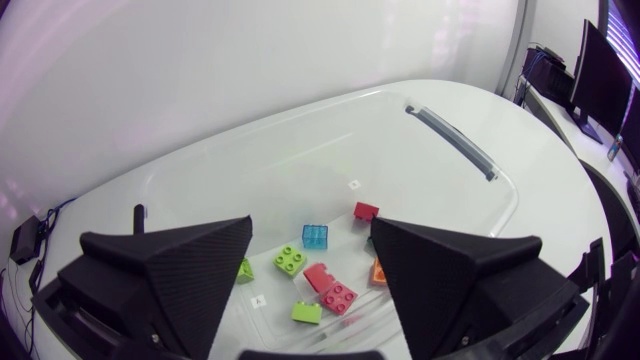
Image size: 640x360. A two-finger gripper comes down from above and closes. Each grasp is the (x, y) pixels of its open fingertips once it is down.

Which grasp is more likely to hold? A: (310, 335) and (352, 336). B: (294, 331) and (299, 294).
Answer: B

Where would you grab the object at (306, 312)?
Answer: [[305, 331], [311, 297]]

